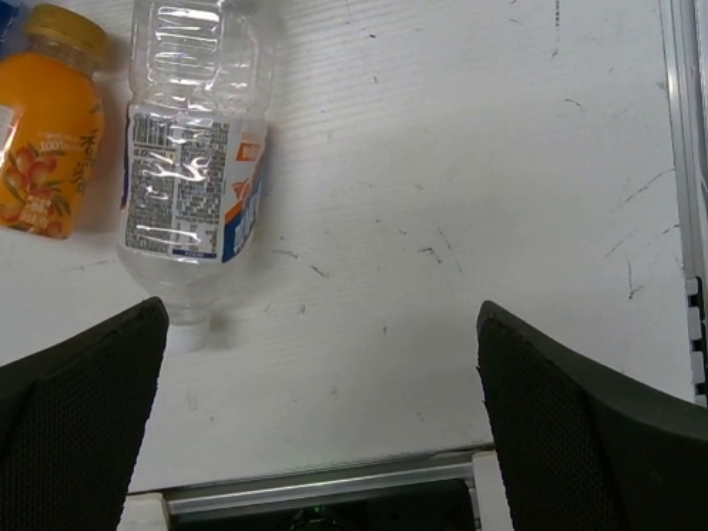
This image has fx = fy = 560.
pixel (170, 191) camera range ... 10.5 inches
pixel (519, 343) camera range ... 4.4 inches
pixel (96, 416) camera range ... 4.2 inches
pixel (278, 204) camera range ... 13.1 inches
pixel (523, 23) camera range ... 12.1 inches
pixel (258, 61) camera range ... 11.3 inches
